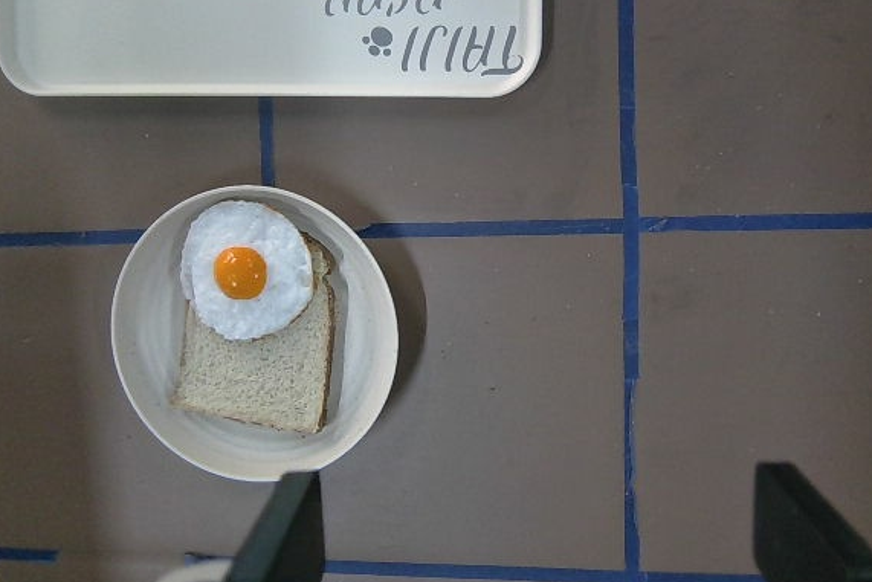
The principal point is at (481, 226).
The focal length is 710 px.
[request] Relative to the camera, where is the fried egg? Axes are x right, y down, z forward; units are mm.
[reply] (-152, 25, 458)
